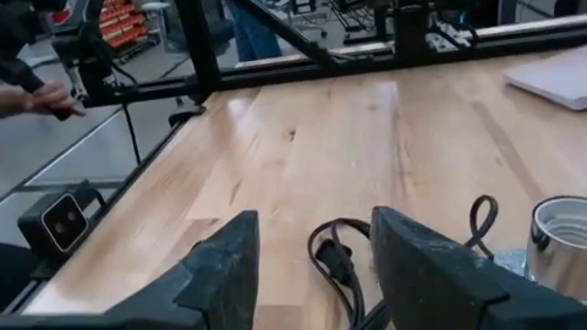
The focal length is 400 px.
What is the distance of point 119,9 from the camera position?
14.744ft

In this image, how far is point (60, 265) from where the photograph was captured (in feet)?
1.171

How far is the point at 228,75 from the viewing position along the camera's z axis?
74.5cm

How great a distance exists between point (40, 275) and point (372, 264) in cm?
28.6

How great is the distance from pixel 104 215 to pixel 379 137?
0.319m

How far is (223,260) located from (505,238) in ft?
0.931

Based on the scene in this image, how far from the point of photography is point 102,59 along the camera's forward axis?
2.361 ft

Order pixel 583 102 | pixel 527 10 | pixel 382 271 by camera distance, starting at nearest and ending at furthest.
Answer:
1. pixel 382 271
2. pixel 583 102
3. pixel 527 10

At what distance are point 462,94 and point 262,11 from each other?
0.333 metres

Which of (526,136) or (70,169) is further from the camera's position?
(70,169)

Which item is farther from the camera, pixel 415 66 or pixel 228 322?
pixel 415 66

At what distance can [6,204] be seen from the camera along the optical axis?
1795 millimetres

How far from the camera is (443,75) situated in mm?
612

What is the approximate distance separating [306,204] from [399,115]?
206 millimetres

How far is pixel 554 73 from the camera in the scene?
50.6cm

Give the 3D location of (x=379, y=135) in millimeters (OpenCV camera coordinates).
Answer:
(101, -35, 474)

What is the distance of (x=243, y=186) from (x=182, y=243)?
3.77 inches

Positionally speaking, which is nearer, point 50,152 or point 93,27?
point 93,27

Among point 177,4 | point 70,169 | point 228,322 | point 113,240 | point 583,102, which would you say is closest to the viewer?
point 228,322

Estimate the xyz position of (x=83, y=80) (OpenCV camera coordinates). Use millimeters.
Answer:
(-395, -160, 737)

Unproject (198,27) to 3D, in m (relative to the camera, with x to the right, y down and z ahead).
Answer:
(-0.162, -0.235, 0.678)

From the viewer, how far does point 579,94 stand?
0.445 metres

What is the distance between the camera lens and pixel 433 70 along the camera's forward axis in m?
0.636
